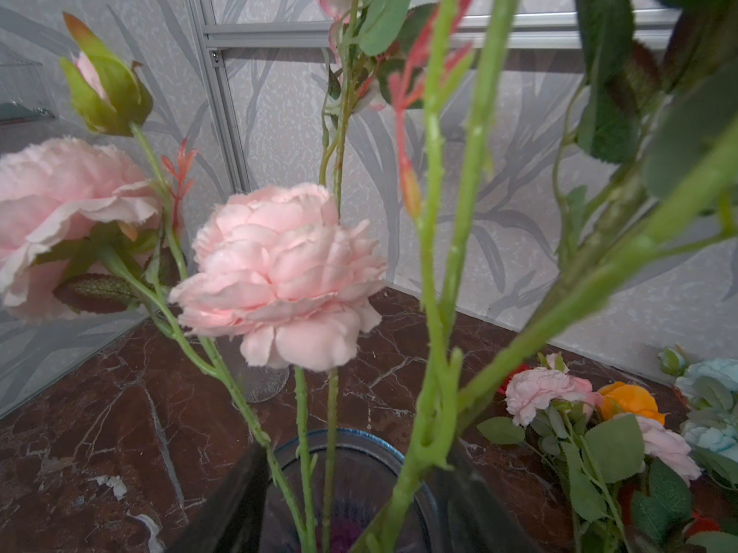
the vase near <369, 459> distance along gripper axis	4.8 centimetres
gripper-frame offset to the pink flower near <283, 285>	left: 1.9 centimetres, up: 4.2 centimetres, forward: 2.5 centimetres
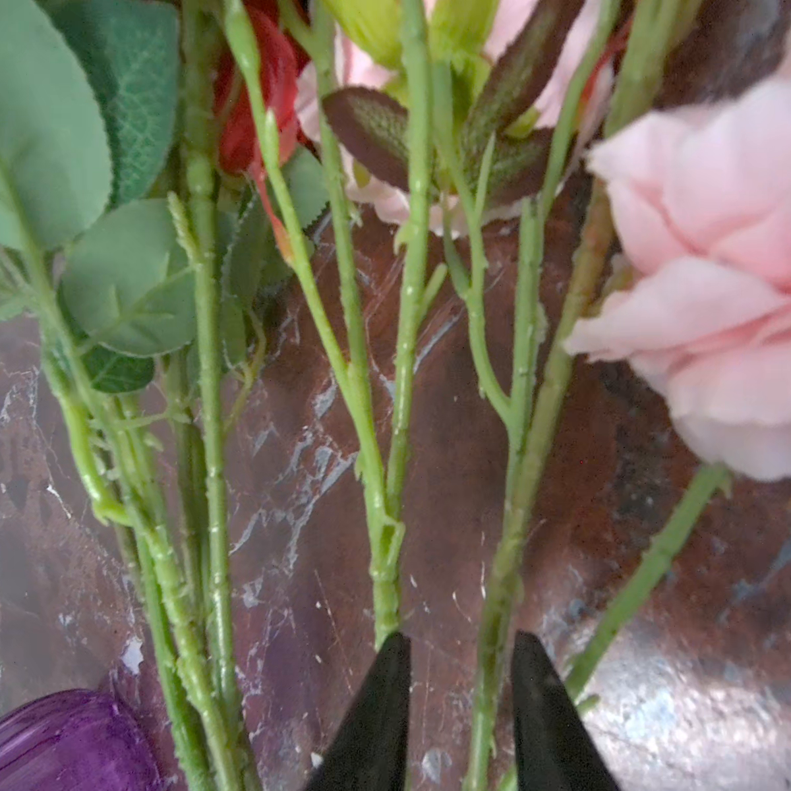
the purple vase distance along gripper axis	5.1 centimetres
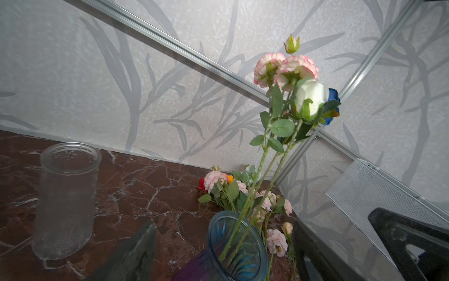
the frilly pink bloom near <297, 64> distance along gripper axis	24.4 centimetres
